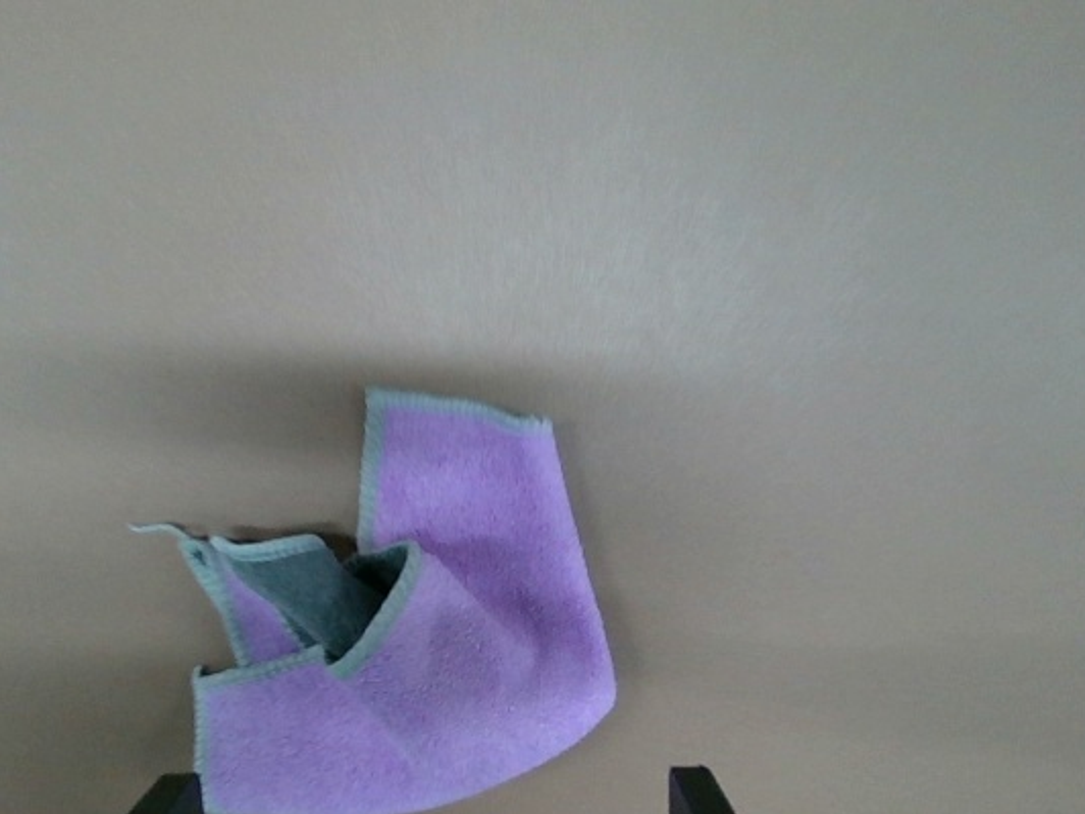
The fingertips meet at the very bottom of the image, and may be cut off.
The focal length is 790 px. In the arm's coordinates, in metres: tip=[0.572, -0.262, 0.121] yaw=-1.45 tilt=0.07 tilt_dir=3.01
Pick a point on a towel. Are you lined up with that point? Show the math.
Towel: pixel (417, 672)
Going straight down, the gripper lands at: (463, 608)
Offset right in the picture ≈ -0.015 m
Offset up in the picture ≈ -0.019 m
Picture right, in the arm's axes = (cos(yaw), sin(yaw)) = (cos(-1.45), sin(-1.45)) = (0.121, -0.993)
Picture up, in the arm's axes = (-sin(yaw), cos(yaw)) = (0.993, 0.121)
Move = offset right × picture right + offset up × picture up = -0.015 × (0.121, -0.993) + (-0.019) × (0.993, 0.121) = (-0.021, 0.013) m
New position = tip + move = (0.572, -0.262) + (-0.021, 0.013) = (0.551, -0.249) m
Length of the move = √((-0.021)² + 0.013²) = 0.025 m
Lined up (within 0.02 m)? 0.025 ≥ 0.02, so no
